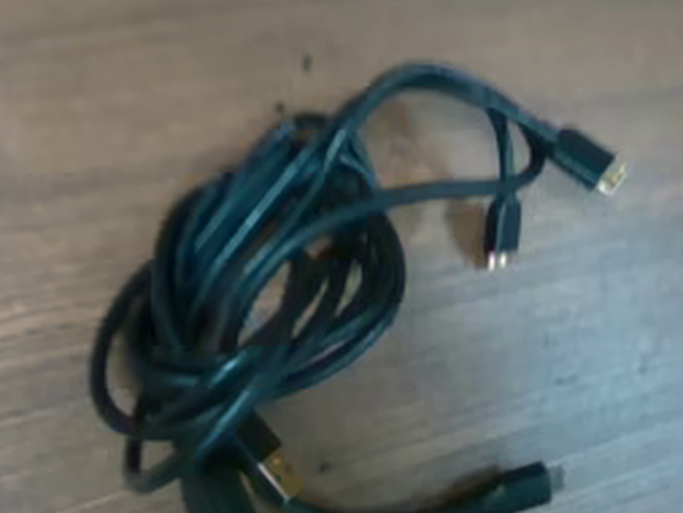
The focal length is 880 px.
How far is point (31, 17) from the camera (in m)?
0.31
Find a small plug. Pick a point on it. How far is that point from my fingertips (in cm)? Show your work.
Where the fingertips would meet: pixel (316, 452), depth: about 9.5 cm
Small plug: pixel (500, 244), depth: about 33.9 cm
Ahead = object depth - fingertip depth = 33.9 - 9.5 = 24.4 cm
Right of the fingertips: about 6.9 cm
Down from the fingertips: about 0.6 cm
Distance = sqrt(ahead^2 + right^2 + down^2) = sqrt(24.4^2 + 6.9^2 + 0.6^2) = 25.4 cm
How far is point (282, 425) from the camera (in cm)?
29.9
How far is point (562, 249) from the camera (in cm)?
35.9
